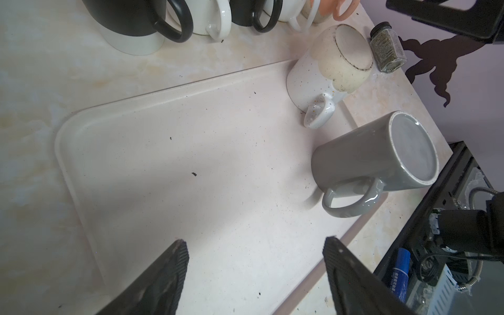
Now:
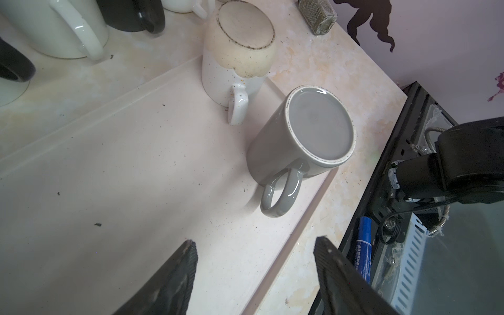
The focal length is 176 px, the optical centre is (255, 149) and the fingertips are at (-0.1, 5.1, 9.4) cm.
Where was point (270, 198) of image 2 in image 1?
[330, 200]
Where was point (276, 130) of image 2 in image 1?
[370, 141]
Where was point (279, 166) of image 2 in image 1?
[357, 173]
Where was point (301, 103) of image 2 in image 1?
[400, 124]
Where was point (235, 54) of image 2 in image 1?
[341, 69]
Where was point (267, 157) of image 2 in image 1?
[344, 162]
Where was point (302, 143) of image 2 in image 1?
[399, 157]
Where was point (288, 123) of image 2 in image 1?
[391, 138]
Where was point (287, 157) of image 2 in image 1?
[375, 166]
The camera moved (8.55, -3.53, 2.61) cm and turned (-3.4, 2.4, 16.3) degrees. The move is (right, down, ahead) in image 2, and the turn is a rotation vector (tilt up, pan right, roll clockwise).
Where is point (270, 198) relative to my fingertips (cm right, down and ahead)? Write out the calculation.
Match in image 1: (330, 200)
Lens distortion: small
Without the rotation = (330, 200) rotated by (3.4, -2.4, -16.3) degrees = (330, 167)
Parallax in x = 330 - 270 = 60 px
Pixels from centre = 330 - 255 = 75 px
Depth = (focal length × move right - pixels from centre × move ahead) / parallax = (176 × 8.55 - 75 × 2.61) / 60 = (1504.8 - 195.75) / 60 = 1309.05 / 60 = 21.8 cm
Right of the camera ≈ 1.9 cm
Down from the camera ≈ 5.6 cm
From the fingertips = (right, down, depth) - fingertips = (1.9, 5.6, 21.8) - (-0.1, 5.1, 9.4) = (2.0, 0.5, 12.4) cm
Between the fingers? no
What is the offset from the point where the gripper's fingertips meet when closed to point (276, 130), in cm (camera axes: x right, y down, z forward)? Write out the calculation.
Match in image 1: (370, 141)
Lens distortion: small
Without the rotation = (370, 141) rotated by (3.4, -2.4, -16.3) degrees = (353, 100)
Parallax in x = 353 - 276 = 77 px
Pixels from centre = 353 - 255 = 98 px
Depth = (focal length × move right - pixels from centre × move ahead) / parallax = (176 × 8.55 - 98 × 2.61) / 77 = (1504.8 - 255.78) / 77 = 1249.02 / 77 = 16.2 cm
Right of the camera = (x - centre x) × depth / focal length = (276 - 255) × 16.2 / 176 = 1.9 cm
Down from the camera = (y - centre y) × depth / focal length = (130 - 149) × 16.2 / 176 = -1.7 cm
From the fingertips = (right, down, depth) - fingertips = (1.9, -1.7, 16.2) - (-0.1, 5.1, 9.4) = (2.0, -6.8, 6.8) cm
Between the fingers? no
